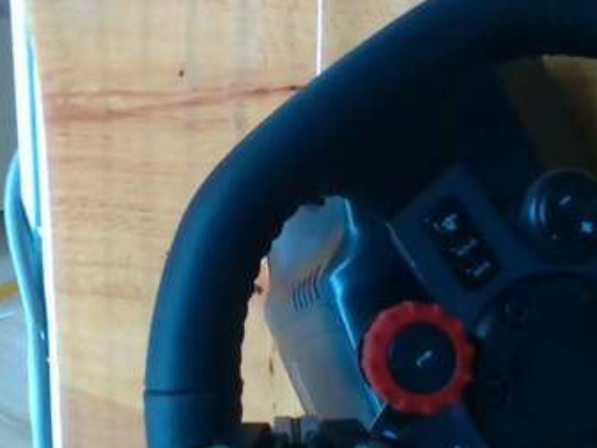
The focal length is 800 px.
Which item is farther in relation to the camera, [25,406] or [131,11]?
[25,406]

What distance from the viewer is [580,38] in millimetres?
250

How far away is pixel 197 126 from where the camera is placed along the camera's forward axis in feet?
1.754

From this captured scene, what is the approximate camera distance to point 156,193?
22.35 inches

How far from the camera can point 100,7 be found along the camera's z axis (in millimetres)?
557

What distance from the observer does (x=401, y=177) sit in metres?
0.254

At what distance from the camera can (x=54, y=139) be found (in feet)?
2.001

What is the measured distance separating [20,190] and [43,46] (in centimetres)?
12.3

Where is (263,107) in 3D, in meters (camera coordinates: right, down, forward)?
(-0.022, -0.074, 0.506)

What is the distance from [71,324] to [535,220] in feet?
1.553

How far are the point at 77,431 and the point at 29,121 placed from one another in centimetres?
25.7

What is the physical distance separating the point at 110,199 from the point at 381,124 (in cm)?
38.6

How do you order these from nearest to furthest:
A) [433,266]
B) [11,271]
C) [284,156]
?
[284,156]
[433,266]
[11,271]

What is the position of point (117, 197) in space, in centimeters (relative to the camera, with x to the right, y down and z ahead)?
(-13.3, -2.0, 58.8)

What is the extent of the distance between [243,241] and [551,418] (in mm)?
119

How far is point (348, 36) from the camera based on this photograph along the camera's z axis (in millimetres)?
463

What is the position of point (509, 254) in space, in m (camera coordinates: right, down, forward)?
(0.069, 0.010, 0.260)

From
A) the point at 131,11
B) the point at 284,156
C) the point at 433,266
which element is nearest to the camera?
the point at 284,156

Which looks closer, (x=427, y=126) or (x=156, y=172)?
(x=427, y=126)

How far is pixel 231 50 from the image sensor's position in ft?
1.665

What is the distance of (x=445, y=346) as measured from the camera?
0.253m

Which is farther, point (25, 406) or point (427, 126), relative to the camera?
point (25, 406)

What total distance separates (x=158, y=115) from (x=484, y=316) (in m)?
0.346
